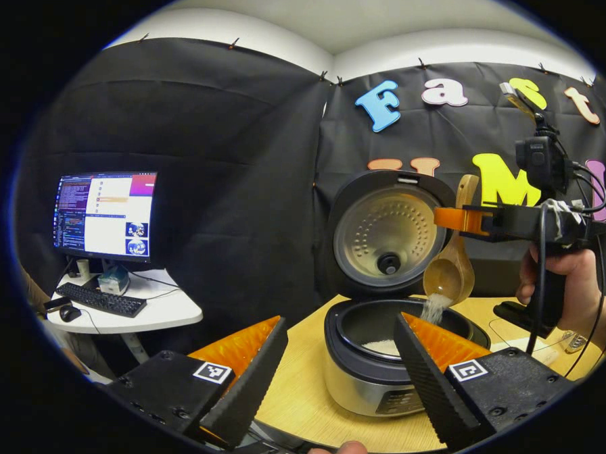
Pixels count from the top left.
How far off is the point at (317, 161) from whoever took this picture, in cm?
105.1 centimetres
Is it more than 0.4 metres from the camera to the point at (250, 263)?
yes
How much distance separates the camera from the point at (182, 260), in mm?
796 millimetres
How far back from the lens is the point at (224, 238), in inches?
34.5 inches
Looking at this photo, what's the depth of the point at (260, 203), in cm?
93.0 centimetres
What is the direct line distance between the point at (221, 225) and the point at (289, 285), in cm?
44.5 centimetres
